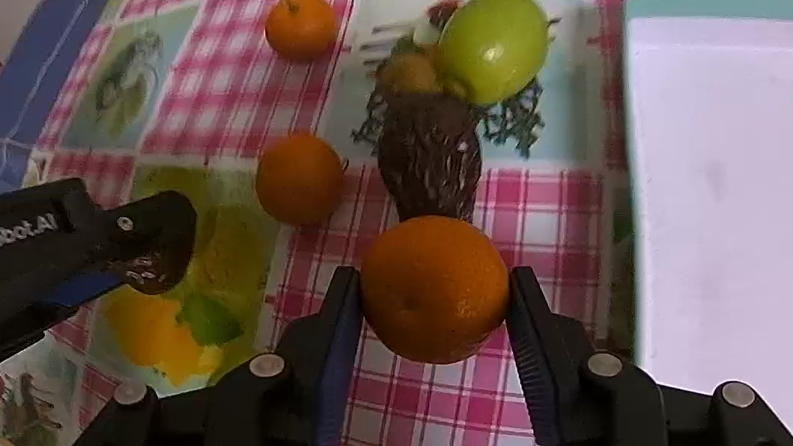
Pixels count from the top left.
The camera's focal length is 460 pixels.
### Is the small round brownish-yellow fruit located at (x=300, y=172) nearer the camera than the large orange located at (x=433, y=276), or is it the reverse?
The large orange.

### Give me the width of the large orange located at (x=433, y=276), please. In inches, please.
Approx. 1.4in.

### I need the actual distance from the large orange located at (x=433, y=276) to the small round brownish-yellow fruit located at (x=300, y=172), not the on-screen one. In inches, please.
Approx. 3.1in.

